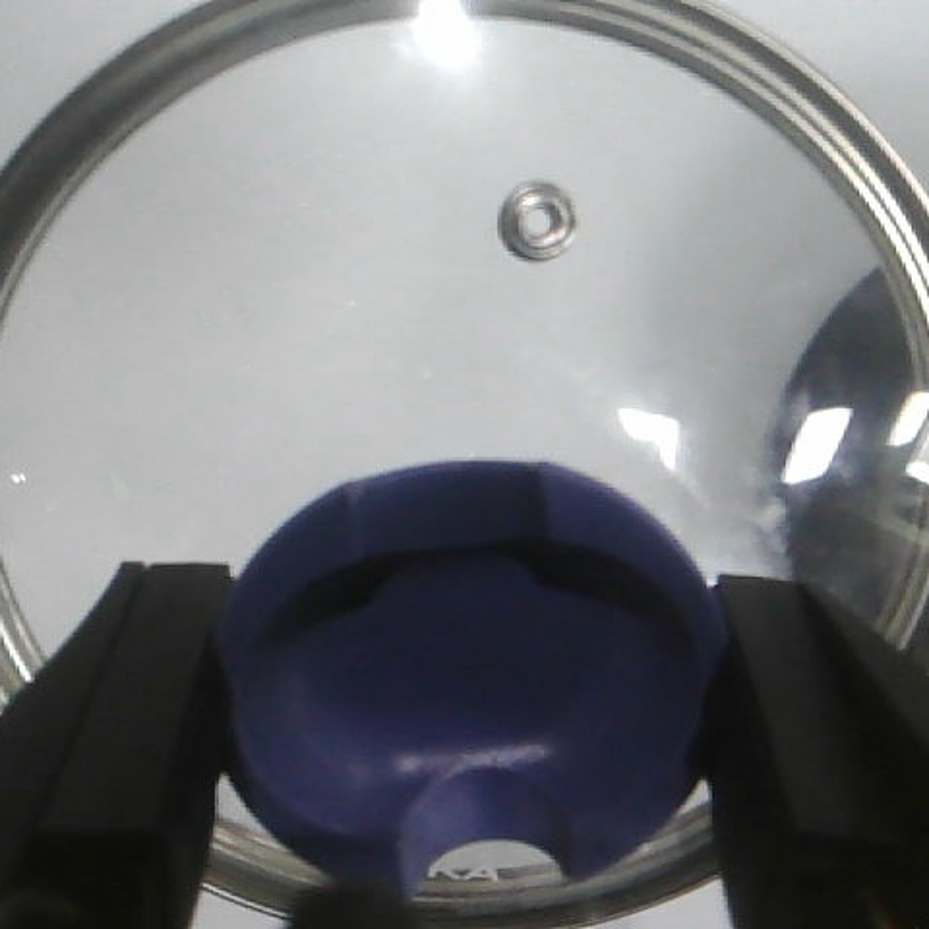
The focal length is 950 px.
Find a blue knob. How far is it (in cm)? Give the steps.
Pixel: (473, 649)
Opposite edges: (231, 695), (721, 650)
Size in the image = sqrt((721 - 231)^2 + (695 - 650)^2) = 492 px
Physical size: about 5.1 cm
Distance = focal length * physical size / size in the image = 950 * 5.1 / 492 = 9.8 cm
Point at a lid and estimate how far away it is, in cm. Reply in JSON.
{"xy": [438, 231], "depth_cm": 29.6}
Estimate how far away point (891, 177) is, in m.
0.14
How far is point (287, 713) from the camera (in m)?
0.10
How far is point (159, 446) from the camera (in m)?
0.30
